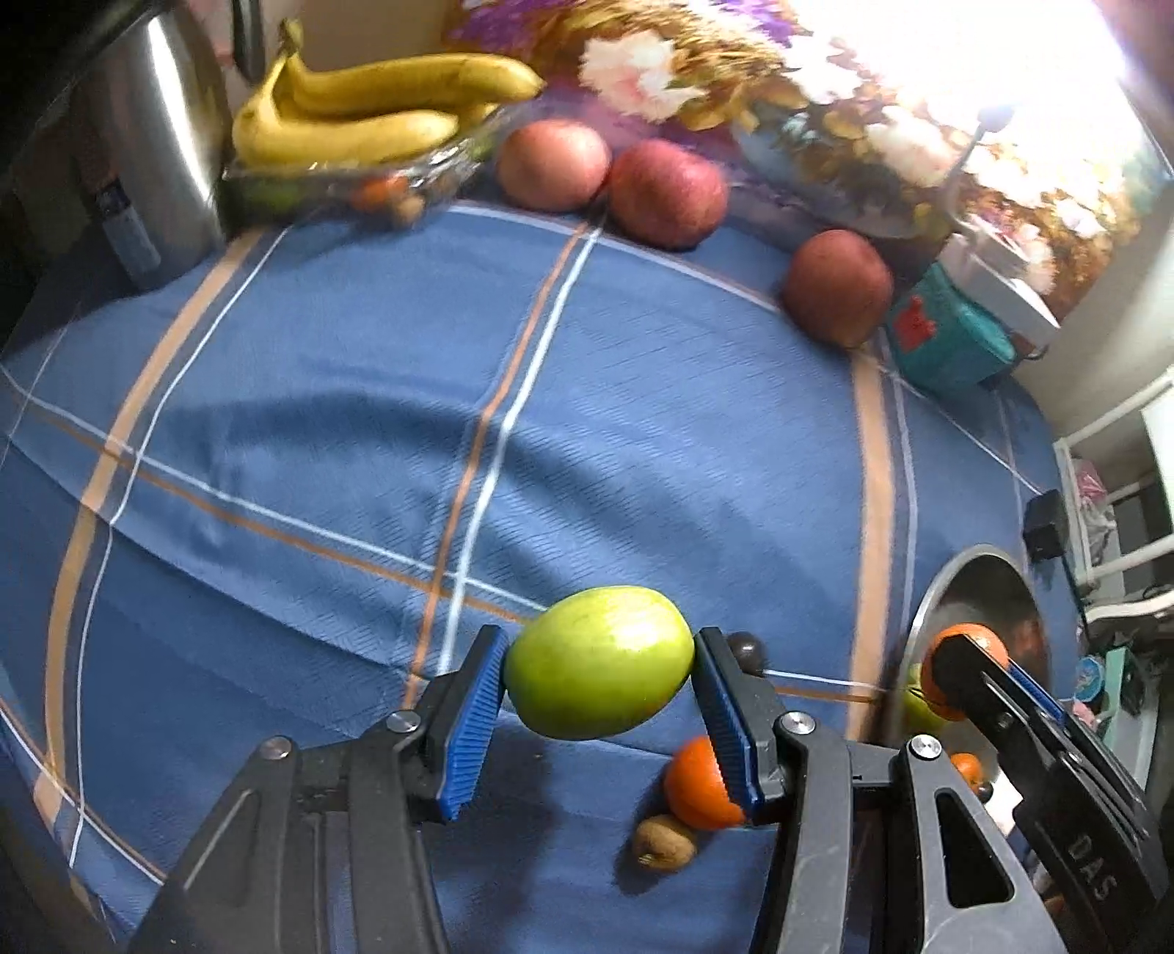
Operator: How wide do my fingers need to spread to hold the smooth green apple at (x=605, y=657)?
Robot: Around 1.9 inches
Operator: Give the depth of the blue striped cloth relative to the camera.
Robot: Around 6.5 inches
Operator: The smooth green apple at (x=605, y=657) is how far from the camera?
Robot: Around 4.0 inches
